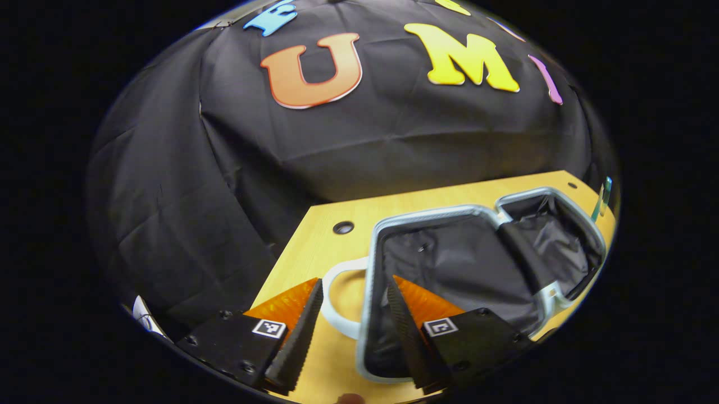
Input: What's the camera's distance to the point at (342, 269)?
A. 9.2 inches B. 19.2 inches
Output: A.
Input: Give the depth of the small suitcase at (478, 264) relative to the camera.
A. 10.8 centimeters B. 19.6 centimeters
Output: B.
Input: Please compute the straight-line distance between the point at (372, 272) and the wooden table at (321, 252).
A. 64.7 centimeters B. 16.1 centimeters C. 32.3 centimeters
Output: B.
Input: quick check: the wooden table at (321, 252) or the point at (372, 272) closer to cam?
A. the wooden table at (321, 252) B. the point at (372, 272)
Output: B.
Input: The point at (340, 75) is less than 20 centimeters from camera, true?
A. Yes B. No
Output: B.
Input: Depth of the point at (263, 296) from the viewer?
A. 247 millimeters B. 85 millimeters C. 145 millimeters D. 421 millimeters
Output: A.
